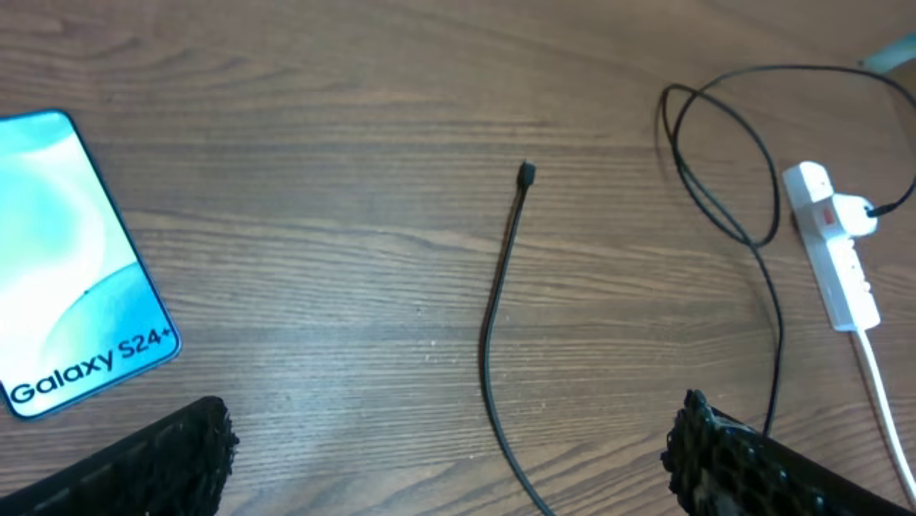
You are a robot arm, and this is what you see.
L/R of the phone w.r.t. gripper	left
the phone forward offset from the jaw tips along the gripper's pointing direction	5 inches
